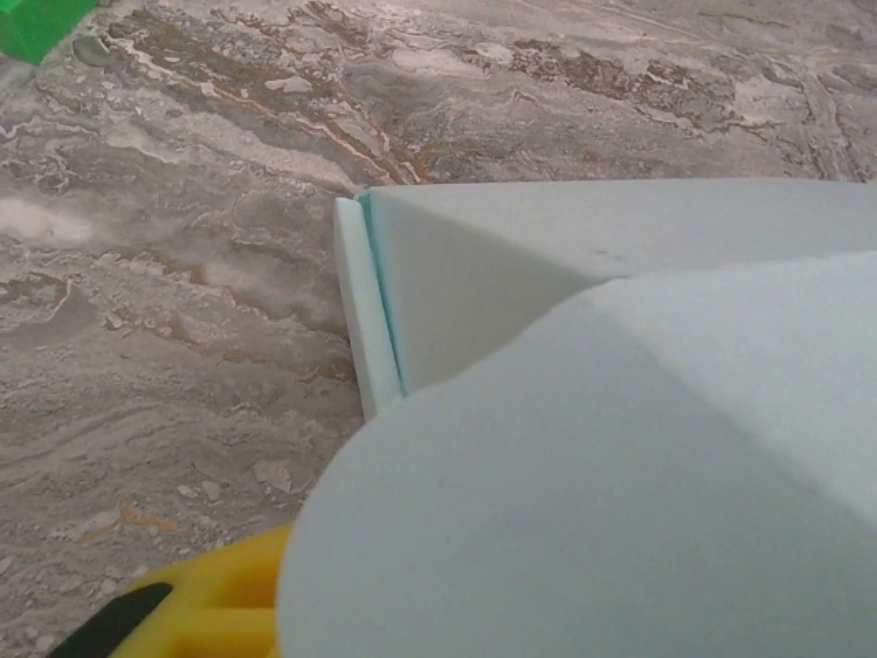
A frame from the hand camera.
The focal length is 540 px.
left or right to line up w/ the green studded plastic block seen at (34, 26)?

Left for the green studded plastic block seen at (34, 26).

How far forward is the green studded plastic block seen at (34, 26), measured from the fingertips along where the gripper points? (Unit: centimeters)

12.7 cm along the approach axis.

